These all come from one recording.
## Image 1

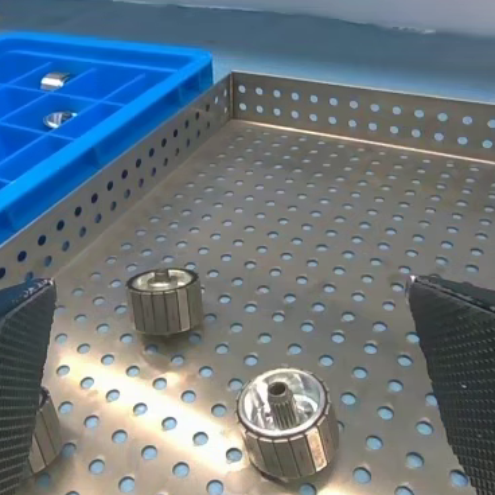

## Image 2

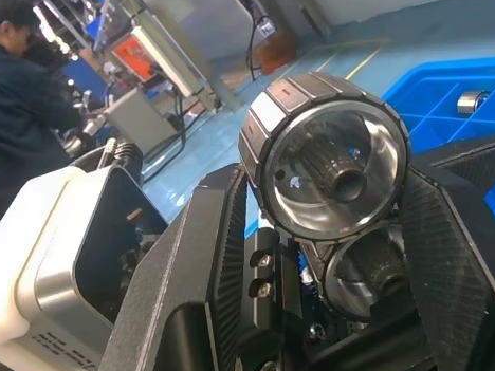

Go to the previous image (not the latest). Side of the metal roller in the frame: left.
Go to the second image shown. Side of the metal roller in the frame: right.
